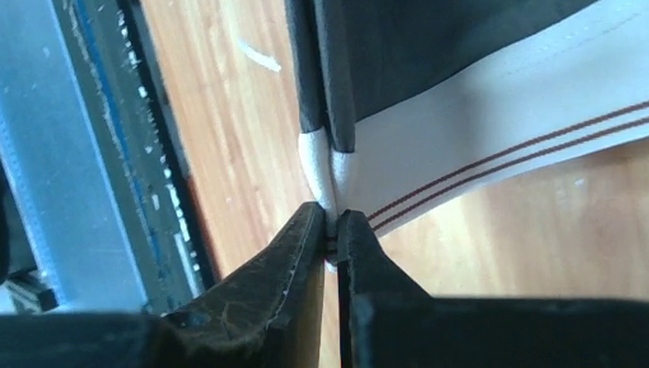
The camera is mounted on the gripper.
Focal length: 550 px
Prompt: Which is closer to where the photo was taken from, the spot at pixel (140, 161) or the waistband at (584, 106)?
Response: The waistband at (584, 106).

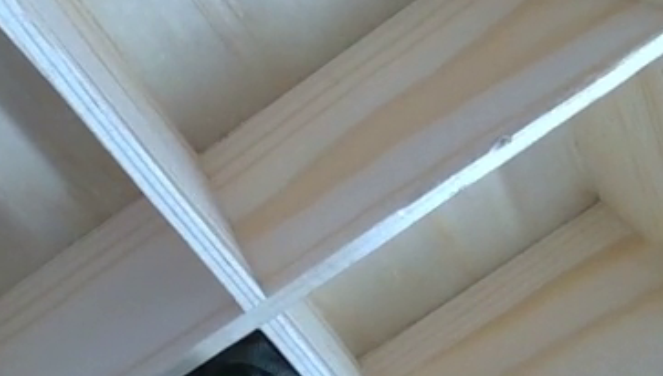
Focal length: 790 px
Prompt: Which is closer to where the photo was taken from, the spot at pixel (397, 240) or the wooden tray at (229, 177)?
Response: The wooden tray at (229, 177).

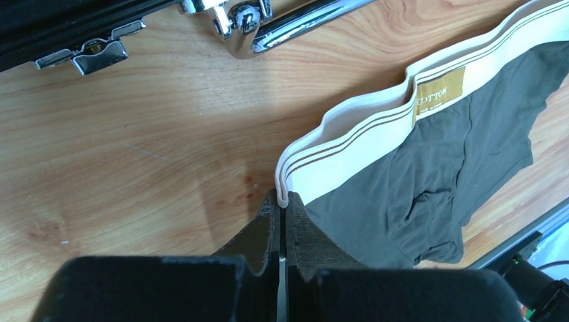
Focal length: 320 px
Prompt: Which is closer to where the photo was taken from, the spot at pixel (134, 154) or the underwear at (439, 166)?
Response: The spot at pixel (134, 154).

